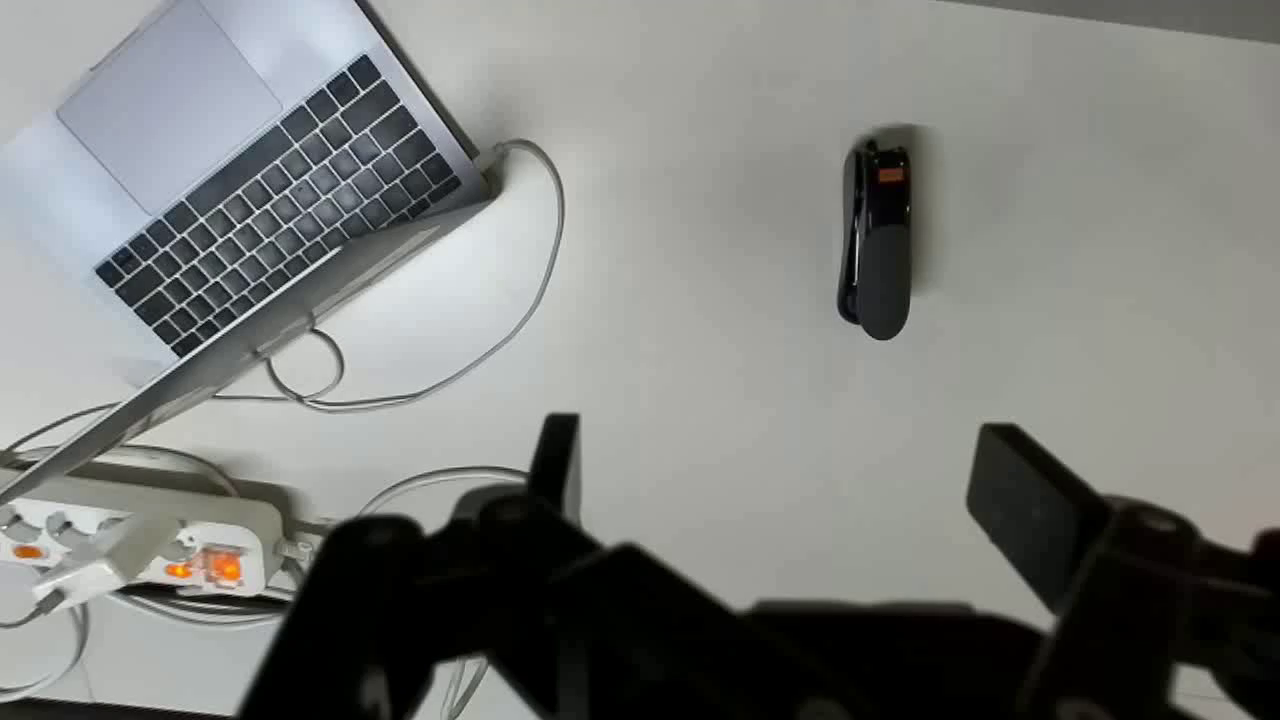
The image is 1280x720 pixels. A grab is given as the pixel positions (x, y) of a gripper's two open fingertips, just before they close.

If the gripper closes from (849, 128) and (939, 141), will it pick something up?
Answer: No

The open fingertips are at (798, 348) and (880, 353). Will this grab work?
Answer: No

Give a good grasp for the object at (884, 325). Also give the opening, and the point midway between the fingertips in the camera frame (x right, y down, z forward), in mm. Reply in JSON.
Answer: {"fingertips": [[835, 246], [914, 241]], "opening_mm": 54, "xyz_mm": [160, -83, 510]}

